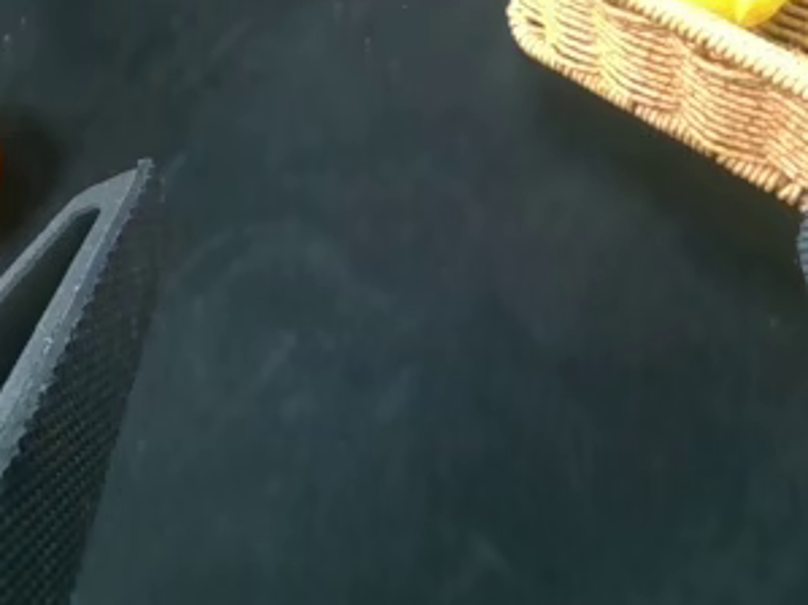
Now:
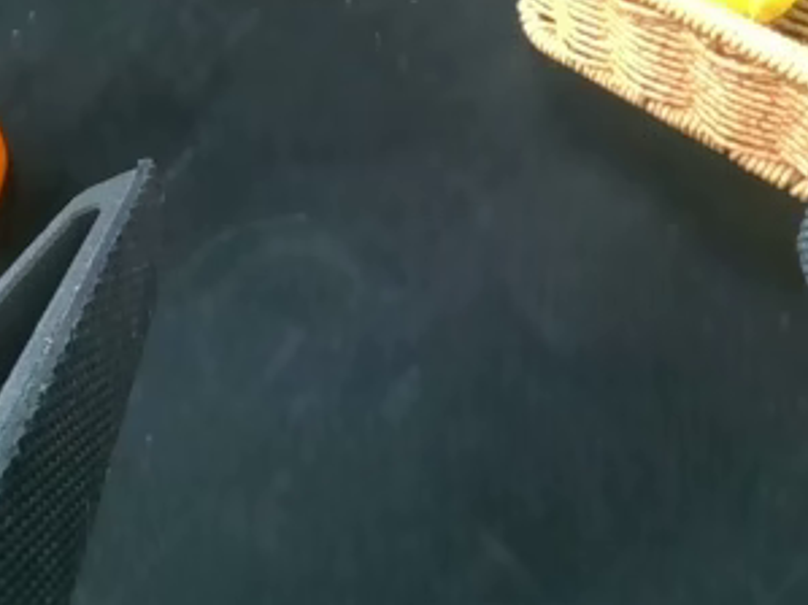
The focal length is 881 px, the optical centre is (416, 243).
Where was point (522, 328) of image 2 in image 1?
[513, 331]
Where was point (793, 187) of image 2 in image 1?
[780, 191]
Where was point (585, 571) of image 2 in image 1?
[575, 573]
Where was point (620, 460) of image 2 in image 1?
[609, 462]
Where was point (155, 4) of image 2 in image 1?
[146, 9]
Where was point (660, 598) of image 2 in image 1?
[650, 599]
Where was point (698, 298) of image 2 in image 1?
[686, 301]
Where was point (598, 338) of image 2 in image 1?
[588, 341]
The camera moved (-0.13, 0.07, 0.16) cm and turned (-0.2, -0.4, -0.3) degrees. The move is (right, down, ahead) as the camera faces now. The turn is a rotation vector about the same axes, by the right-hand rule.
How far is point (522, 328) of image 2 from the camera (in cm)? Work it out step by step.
Match in image 1: (513, 331)
Lens distortion: small
Without the rotation = (513, 331) rotated by (0.2, 0.4, 0.3) degrees = (519, 328)
Parallax in x = 519 − 522 = -3 px, too small to triangulate
Depth by eye ≈ 28.1 cm
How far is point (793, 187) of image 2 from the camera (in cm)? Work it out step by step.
Match in image 1: (780, 191)
Lens distortion: small
Without the rotation = (780, 191) rotated by (0.2, 0.4, 0.3) degrees = (788, 190)
Parallax in x = 788 − 793 = -5 px, too small to triangulate
Depth by eye ≈ 27.2 cm
